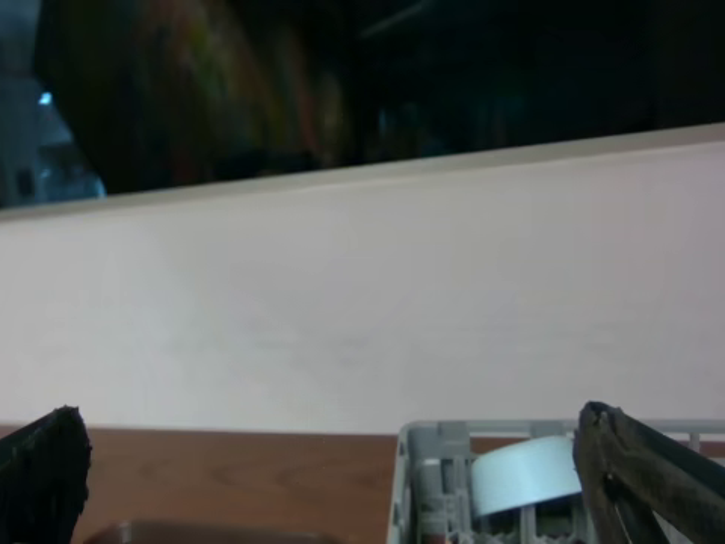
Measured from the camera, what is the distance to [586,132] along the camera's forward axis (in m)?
0.62

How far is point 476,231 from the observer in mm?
634

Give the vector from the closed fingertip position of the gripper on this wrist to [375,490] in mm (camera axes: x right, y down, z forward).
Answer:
(23, 227, 495)

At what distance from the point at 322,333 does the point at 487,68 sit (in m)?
0.41

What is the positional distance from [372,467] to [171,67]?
0.63m

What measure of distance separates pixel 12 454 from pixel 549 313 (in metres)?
0.64

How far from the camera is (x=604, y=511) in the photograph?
9.0cm

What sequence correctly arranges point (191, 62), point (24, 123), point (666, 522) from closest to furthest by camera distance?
point (666, 522), point (191, 62), point (24, 123)

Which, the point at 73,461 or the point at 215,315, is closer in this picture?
the point at 73,461

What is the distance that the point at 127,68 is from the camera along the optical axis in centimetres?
70.2

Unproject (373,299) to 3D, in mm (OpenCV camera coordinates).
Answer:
(14, 38, 673)

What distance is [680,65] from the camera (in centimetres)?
59.4

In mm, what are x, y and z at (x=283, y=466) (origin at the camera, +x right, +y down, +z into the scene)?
(-107, 260, 651)

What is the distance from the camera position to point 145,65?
69.7 centimetres

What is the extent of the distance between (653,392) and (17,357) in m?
0.97

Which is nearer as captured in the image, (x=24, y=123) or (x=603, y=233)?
(x=603, y=233)

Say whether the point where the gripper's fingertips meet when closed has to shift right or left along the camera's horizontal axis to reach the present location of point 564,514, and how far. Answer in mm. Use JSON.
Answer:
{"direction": "right", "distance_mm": 204}

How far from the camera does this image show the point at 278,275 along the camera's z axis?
689 millimetres

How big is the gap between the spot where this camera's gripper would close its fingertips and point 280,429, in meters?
0.68

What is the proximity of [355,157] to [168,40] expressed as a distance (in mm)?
326

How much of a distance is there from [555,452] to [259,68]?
1.924 feet

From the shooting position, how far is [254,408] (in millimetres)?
736

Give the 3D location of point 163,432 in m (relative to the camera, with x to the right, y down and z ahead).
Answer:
(-0.318, 0.257, 0.759)

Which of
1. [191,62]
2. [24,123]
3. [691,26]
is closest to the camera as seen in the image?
[691,26]

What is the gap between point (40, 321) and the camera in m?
0.77

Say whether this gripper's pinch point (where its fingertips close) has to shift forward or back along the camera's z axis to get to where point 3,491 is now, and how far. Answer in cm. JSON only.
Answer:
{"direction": "back", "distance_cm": 2.7}
